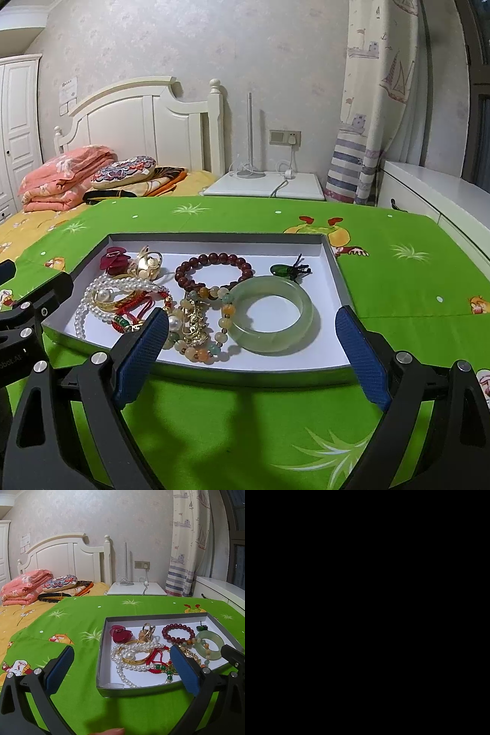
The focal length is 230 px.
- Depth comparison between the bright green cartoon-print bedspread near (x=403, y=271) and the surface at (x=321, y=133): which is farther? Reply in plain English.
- The farther one is the surface at (x=321, y=133).
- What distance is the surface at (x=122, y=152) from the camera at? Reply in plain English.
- I'd estimate 1.379 m.
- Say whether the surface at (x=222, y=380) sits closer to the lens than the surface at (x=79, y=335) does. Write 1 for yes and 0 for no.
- 1
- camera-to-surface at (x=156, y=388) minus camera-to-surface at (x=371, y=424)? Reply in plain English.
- Estimated 0.036 m.
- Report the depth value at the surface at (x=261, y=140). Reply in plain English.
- Estimated at 1.235 m.
